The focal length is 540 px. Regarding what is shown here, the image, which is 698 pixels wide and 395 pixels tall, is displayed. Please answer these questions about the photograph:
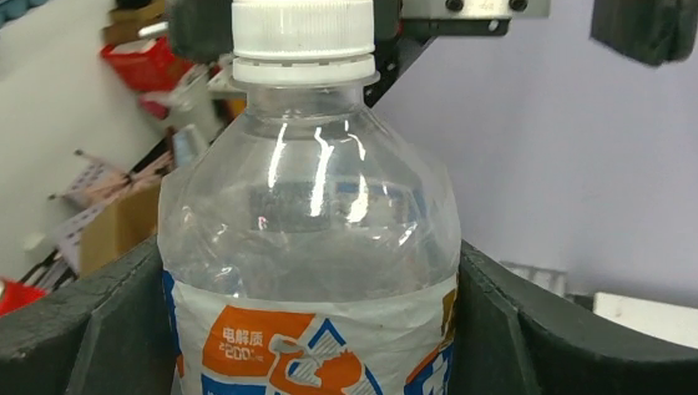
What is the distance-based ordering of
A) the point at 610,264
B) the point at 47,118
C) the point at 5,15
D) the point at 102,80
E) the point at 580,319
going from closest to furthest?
the point at 580,319
the point at 610,264
the point at 5,15
the point at 47,118
the point at 102,80

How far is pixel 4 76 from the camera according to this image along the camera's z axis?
6.605ft

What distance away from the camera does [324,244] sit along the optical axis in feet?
0.325

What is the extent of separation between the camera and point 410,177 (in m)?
0.110

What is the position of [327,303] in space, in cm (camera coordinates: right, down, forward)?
(-0.4, 1.9, 9.9)

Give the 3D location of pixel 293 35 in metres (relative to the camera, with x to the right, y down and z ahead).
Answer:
(-0.010, -0.030, 0.099)

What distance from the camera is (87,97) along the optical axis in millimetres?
2370

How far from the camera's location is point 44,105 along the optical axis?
7.144 ft

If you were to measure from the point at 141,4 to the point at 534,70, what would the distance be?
92.31 inches

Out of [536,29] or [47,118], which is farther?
[47,118]

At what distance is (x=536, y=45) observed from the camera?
57.1 cm

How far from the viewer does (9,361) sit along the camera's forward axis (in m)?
0.060

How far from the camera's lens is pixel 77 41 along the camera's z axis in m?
2.304

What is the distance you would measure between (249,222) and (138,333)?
31mm

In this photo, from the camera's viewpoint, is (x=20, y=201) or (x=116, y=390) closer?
(x=116, y=390)

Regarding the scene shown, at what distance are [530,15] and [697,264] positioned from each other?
0.630 m

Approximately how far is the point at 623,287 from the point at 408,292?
738 millimetres

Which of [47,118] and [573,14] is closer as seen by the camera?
[573,14]

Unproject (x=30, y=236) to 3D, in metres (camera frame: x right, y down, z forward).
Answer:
(-1.342, 0.163, 2.206)

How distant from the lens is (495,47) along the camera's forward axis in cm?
59.2

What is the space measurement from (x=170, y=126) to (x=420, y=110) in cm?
228.8

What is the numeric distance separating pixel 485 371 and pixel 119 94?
8.988 ft

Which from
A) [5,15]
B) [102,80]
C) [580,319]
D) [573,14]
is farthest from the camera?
[102,80]
